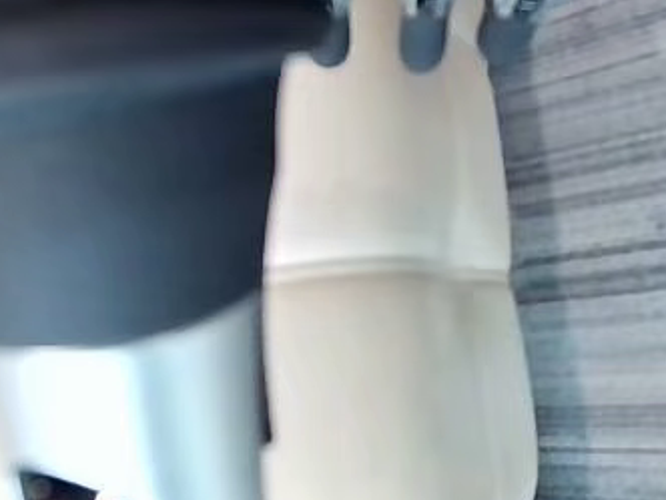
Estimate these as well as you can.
point 175,316 to point 171,129 dist (centimeters) = 2
point 31,310 z distance from camera (centimeters) = 6
depth reading for point 241,280 (centimeters) = 6
point 43,472 distance from viewpoint (centimeters) = 7
depth to point 175,316 (centimeters) = 6
depth to point 171,129 (centimeters) = 5
